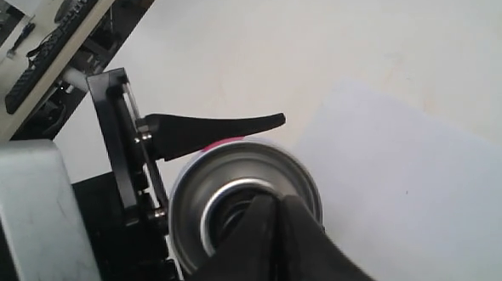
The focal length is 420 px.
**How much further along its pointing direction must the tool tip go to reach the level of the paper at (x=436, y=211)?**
0.122 meters

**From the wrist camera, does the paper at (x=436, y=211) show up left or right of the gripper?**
right

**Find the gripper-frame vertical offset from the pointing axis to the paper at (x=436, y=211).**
down: 0.062 meters

